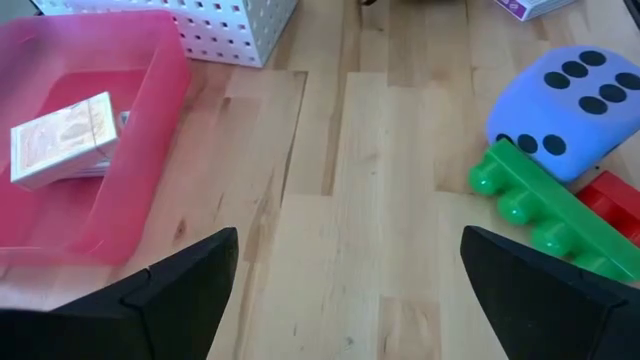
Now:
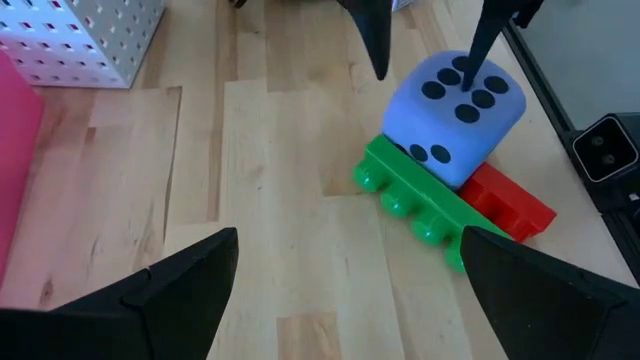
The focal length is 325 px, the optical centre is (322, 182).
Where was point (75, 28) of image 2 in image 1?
[237, 9]
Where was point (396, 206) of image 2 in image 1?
[515, 212]
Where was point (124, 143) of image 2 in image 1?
[253, 115]
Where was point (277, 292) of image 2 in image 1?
[382, 272]
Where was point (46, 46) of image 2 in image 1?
[208, 23]
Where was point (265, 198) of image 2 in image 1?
[377, 183]
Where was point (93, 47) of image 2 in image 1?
[245, 27]
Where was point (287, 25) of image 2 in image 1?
[411, 26]
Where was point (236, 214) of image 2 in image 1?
[349, 193]
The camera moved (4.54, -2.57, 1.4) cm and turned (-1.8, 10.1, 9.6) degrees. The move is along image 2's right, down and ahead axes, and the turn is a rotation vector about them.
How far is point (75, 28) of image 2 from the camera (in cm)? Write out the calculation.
In image 1: (237, 9)
Lens distortion: small
With the camera's turn undone = (237, 9) rotated by (1.8, -10.1, -9.6) degrees = (138, 5)
Shift in x = 138 - 75 = 63 px
Pixels from centre = 138 - 322 = -184 px
Depth = (focal length * move right - pixels from centre * move ahead) / shift = (325 * 4.54 - (-184) * 1.4) / 63 = (1475.5 - (-257.6)) / 63 = 1733.1 / 63 = 27.5 cm
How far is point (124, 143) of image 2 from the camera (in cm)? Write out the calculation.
In image 1: (253, 115)
Lens distortion: small
With the camera's turn undone = (253, 115) rotated by (1.8, -10.1, -9.6) degrees = (178, 118)
Shift in x = 178 - 124 = 54 px
Pixels from centre = 178 - 322 = -144 px
Depth = (focal length * move right - pixels from centre * move ahead) / shift = (325 * 4.54 - (-144) * 1.4) / 54 = (1475.5 - (-201.6)) / 54 = 1677.1 / 54 = 31.1 cm
